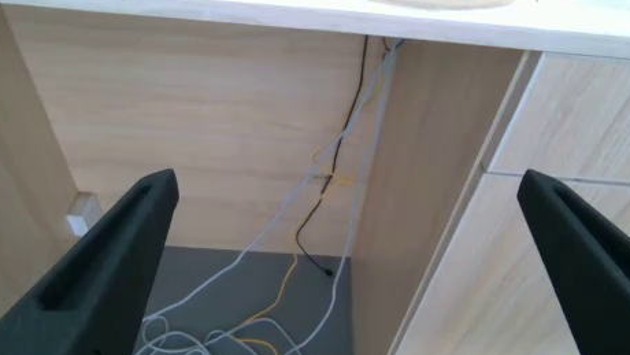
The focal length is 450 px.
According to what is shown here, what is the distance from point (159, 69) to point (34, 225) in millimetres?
449

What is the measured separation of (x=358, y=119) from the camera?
101.7 cm

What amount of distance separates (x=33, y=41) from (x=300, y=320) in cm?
89.1

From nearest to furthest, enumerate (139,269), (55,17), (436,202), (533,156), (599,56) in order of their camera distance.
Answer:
1. (139,269)
2. (599,56)
3. (533,156)
4. (436,202)
5. (55,17)

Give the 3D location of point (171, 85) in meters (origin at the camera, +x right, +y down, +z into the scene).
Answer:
(-0.303, -0.194, 0.988)

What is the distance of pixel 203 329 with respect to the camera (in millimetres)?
1202

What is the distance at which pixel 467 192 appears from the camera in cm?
46.6

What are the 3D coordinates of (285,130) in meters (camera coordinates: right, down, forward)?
(-0.066, -0.105, 1.056)

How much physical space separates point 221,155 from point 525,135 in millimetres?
841

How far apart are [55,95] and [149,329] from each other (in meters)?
0.623

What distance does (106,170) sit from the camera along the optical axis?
1.176m

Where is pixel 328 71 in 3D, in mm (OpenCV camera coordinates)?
(28, -214, 949)

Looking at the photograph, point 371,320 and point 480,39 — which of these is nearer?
point 480,39

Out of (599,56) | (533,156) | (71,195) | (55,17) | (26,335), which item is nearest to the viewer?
(26,335)

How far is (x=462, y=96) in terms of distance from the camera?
1.650 feet

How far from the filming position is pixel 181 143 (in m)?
1.099

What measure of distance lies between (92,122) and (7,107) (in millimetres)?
178

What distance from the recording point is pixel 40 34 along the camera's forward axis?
92.5 cm

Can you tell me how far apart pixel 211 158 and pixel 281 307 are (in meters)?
0.454

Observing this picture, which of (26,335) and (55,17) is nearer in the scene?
(26,335)

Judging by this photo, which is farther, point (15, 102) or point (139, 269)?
point (15, 102)

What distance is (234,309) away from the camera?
124.5 cm

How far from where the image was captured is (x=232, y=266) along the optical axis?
1325mm
